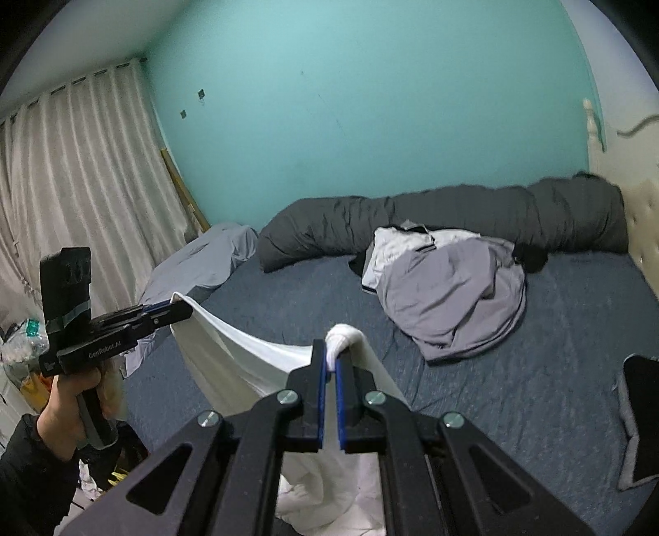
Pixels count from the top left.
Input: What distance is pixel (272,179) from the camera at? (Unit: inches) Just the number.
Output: 56.5
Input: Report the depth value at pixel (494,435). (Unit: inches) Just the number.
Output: 13.8
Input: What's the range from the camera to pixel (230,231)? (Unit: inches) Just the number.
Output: 61.4
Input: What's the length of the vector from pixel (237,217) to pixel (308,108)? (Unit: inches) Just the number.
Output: 38.7
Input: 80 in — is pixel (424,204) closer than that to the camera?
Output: Yes.
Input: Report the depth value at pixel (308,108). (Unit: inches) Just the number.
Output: 42.5
